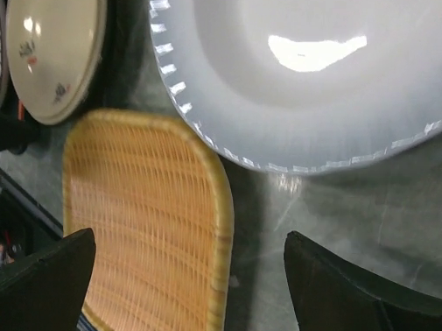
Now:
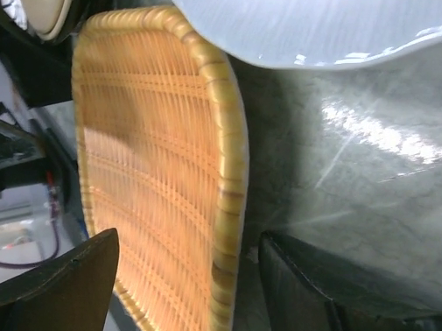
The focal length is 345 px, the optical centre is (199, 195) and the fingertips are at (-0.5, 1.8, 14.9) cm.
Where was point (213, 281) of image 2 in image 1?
[209, 299]
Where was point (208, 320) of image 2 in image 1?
out of view
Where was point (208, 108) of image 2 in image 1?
[202, 182]
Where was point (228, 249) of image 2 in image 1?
[222, 275]
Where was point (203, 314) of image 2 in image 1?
out of view
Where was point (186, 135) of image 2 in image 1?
[179, 199]
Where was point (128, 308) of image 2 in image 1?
out of view
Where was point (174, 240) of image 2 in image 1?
[163, 279]
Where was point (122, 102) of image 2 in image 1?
[114, 173]
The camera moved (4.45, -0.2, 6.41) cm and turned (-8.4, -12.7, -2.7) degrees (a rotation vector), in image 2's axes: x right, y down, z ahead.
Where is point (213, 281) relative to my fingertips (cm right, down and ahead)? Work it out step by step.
Match in image 1: (209, 299)
Lens distortion: small
Corrected for the turn = (209, 299) rotated by (8.4, 12.7, 2.7) degrees = (282, 250)
Parallax in x = 282 - 213 = 69 px
Pixels from centre = 282 - 199 = 83 px
Depth = (focal length * move right - pixels from centre * move ahead) / parallax = (345 * 4.45 - 83 * 6.41) / 69 = (1535.25 - 532.03) / 69 = 1003.22 / 69 = 14.5 cm
Right of the camera = (x - centre x) * depth / focal length = (213 - 199) * 14.5 / 345 = 0.6 cm
Down from the camera = (y - centre y) * depth / focal length = (281 - 195) * 14.5 / 345 = 3.6 cm
From the fingertips = (right, down, depth) - fingertips = (0.6, 3.6, 14.5) - (-0.5, 1.8, 14.9) = (1.1, 1.8, -0.4) cm
Between the fingers? yes
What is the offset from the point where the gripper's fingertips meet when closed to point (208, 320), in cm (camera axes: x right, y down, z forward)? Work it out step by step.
Match in image 1: out of view, so can't triangulate
Estimated depth ~ 15.2 cm
Right of the camera = (x - centre x) * depth / focal length = (208 - 199) * 15.2 / 345 = 0.4 cm
Down from the camera = (y - centre y) * depth / focal length = (320 - 195) * 15.2 / 345 = 5.5 cm
From the fingertips = (right, down, depth) - fingertips = (0.4, 5.5, 15.2) - (-0.5, 1.8, 14.9) = (0.9, 3.7, 0.3) cm
Between the fingers? no
